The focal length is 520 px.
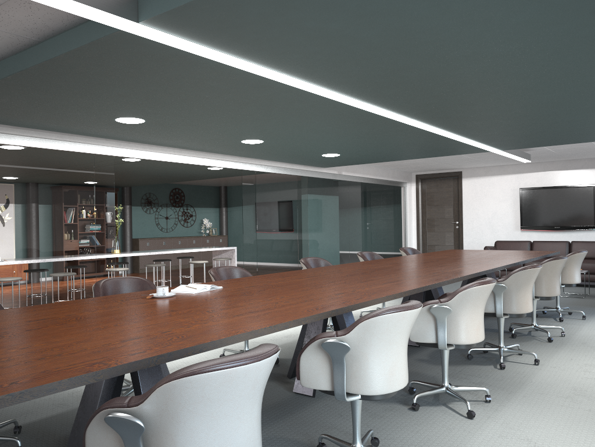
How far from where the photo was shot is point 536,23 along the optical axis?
2456 millimetres

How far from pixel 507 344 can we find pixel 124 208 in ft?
32.1

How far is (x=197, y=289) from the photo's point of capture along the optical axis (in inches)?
119

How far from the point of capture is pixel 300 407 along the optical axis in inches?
122

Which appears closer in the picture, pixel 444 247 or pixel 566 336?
pixel 566 336

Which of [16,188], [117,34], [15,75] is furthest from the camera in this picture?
[16,188]

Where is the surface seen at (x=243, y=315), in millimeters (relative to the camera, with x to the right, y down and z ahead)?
(-234, 398, 2242)

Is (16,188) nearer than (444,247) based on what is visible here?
Yes

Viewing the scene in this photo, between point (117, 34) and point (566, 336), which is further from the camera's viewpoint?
point (566, 336)

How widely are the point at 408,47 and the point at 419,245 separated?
353 inches

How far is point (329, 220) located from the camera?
8967mm

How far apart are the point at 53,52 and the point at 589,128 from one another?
16.6ft

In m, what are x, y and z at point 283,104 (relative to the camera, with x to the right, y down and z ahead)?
(-0.11, -0.93, 4.02)

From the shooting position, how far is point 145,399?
1.29 m

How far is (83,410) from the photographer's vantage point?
6.99 feet

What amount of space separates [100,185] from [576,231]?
828 centimetres

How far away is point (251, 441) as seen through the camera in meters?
1.43

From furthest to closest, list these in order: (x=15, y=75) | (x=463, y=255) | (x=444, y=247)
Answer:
(x=444, y=247) > (x=463, y=255) > (x=15, y=75)

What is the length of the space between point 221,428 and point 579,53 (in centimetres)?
281

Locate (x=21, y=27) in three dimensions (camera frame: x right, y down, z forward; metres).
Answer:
(-1.50, -1.07, 2.81)

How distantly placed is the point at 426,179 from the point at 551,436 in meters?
9.08

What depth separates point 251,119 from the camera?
179 inches

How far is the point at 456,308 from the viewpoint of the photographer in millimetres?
2905
